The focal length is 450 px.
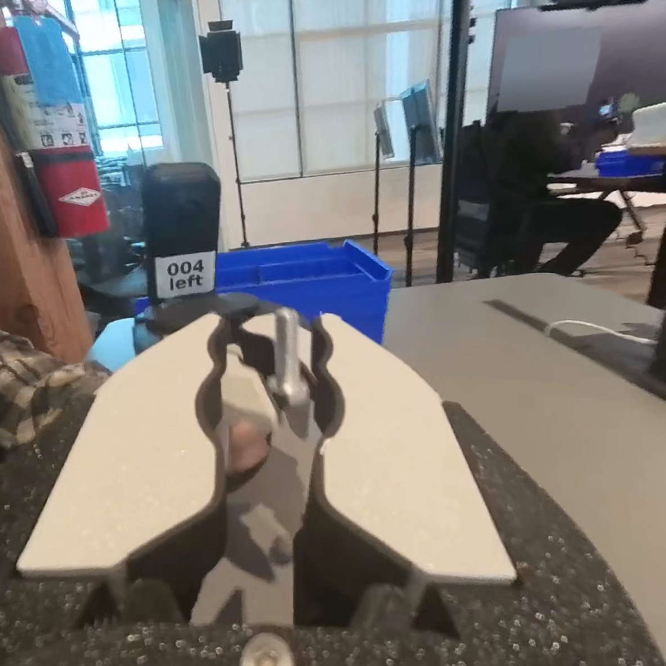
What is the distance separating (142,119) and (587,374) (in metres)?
4.81

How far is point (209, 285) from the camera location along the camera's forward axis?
11.77 inches

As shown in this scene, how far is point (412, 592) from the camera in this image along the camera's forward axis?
6.3 centimetres

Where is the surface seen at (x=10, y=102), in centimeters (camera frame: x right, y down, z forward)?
(-48.4, -34.3, 62.5)

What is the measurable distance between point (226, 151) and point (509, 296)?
4411 mm

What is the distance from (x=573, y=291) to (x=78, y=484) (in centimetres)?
79.6

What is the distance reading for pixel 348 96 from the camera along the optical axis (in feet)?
15.85

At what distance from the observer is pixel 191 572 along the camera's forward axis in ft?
0.22

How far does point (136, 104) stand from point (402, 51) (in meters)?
2.69

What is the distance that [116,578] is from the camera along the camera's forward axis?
56 mm

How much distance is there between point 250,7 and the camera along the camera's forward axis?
437.5 centimetres

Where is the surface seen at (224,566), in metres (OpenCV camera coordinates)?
(-0.069, 0.144, 0.263)

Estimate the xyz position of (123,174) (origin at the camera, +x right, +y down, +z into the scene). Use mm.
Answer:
(-1975, -1460, 4002)

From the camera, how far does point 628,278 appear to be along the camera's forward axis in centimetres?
345.8

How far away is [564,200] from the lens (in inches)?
92.61

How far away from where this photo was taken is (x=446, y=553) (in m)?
0.07
